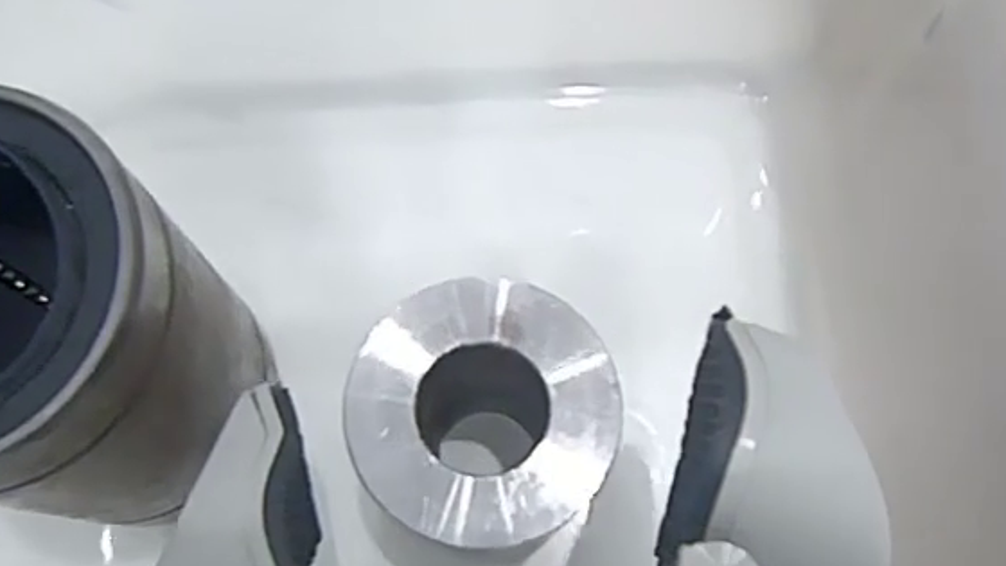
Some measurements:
Checking: how far is the small silver bushing from my camera right now (cm)?
11.9 cm
Can I get the width of the small silver bushing (cm)?
3.8 cm
Straight-line distance, the small silver bushing located at x=401, y=392 to the larger linear bearing located at x=121, y=335 (cm)?
3.6 cm
